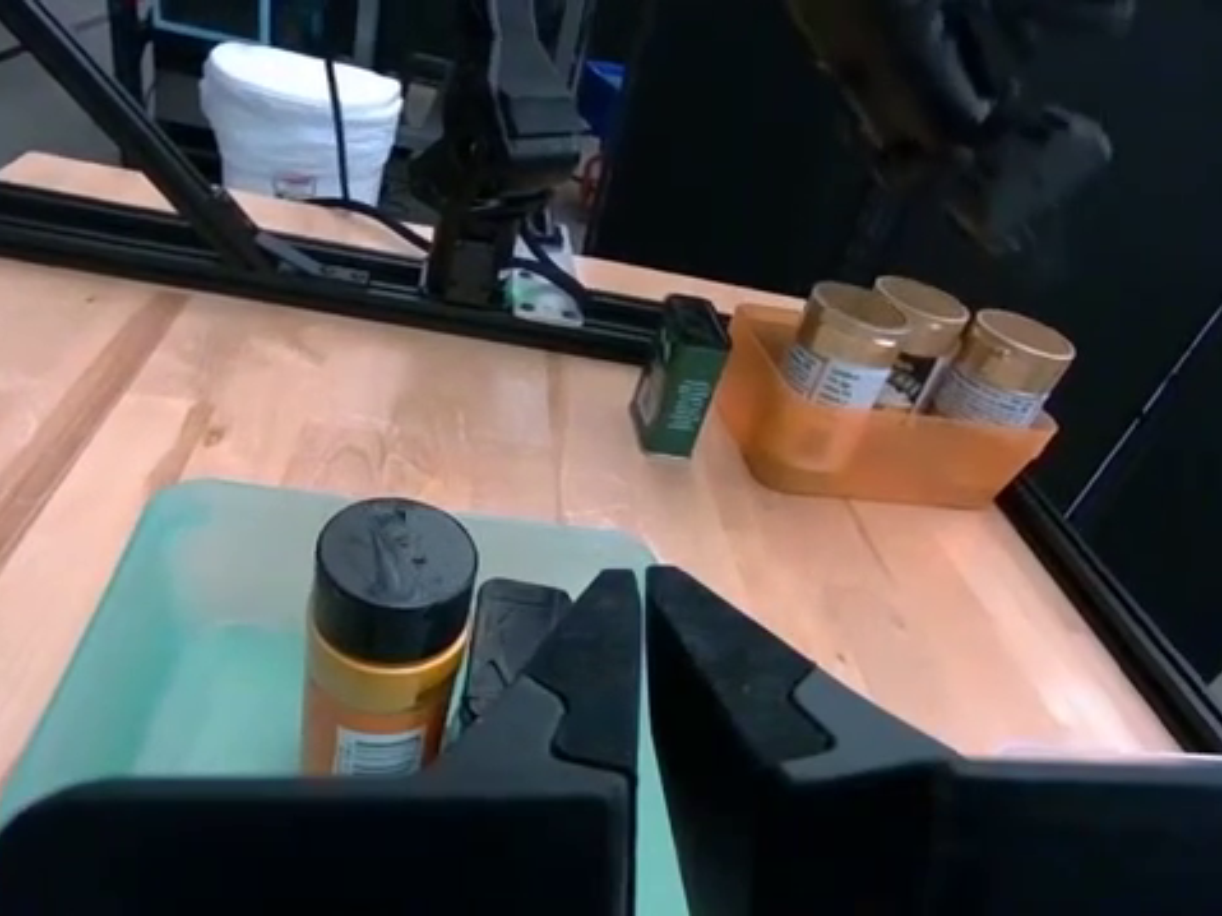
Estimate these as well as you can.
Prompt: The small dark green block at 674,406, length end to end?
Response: About 9.5 cm, I think.

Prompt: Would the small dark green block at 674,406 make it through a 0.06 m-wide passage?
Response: Yes.

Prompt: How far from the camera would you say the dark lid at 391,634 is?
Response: The depth is 21.7 cm.

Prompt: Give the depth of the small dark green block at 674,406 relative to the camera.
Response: 48.0 cm.

